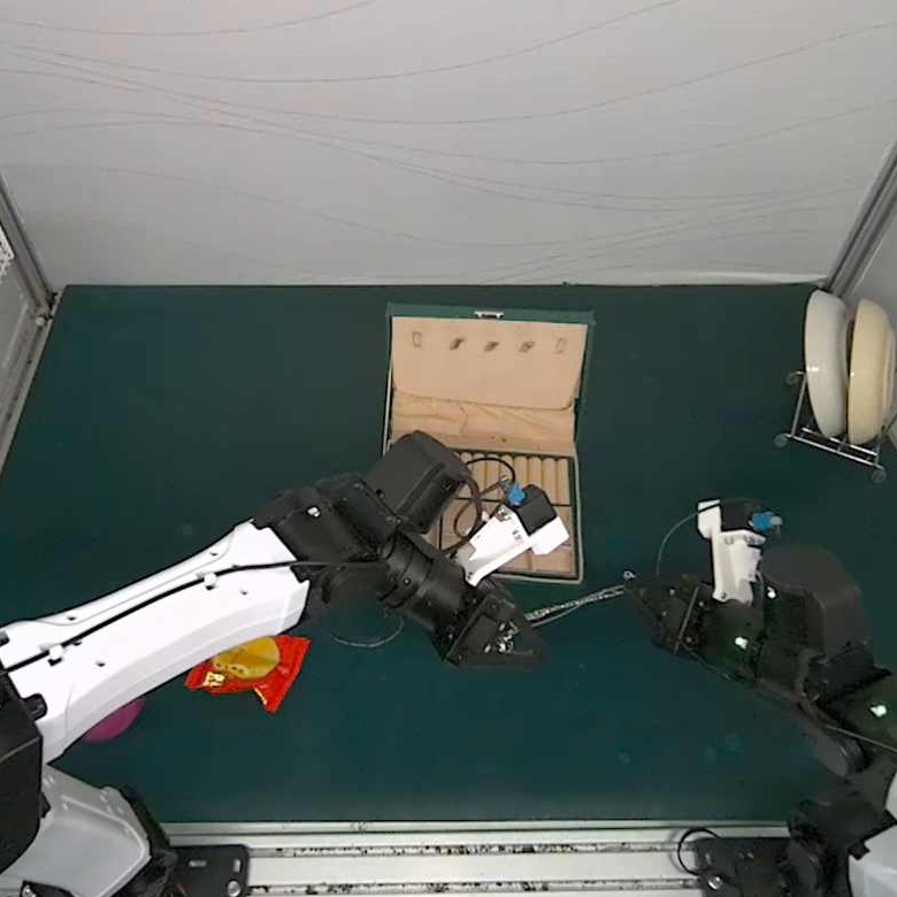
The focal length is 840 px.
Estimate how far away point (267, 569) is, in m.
0.54
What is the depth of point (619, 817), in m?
0.80
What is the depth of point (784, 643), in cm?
64.2
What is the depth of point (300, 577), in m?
0.54
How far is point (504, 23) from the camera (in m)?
0.95
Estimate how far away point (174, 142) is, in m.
1.06
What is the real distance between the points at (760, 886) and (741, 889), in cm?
1.8
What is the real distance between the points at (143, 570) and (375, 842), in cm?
44.2
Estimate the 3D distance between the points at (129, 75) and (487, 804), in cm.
88.8
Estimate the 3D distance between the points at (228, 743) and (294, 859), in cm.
12.8
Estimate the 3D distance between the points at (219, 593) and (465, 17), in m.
0.71
